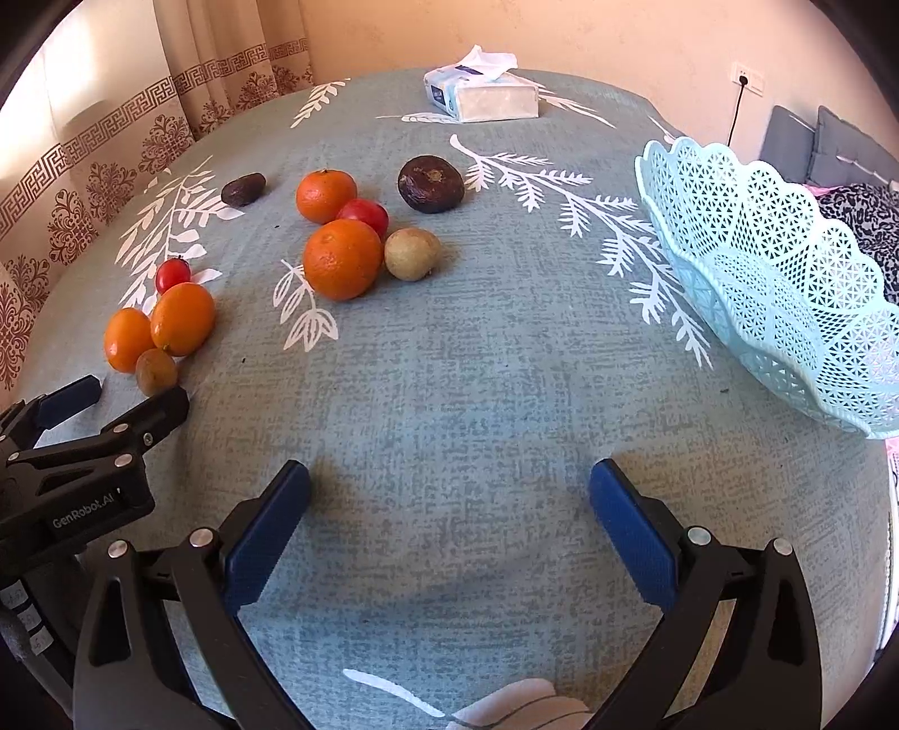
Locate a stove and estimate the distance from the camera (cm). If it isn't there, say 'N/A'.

N/A

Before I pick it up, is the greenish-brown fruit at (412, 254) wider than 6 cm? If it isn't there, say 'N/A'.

No

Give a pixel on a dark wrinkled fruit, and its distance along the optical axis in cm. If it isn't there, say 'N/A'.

(431, 184), 18.2 cm

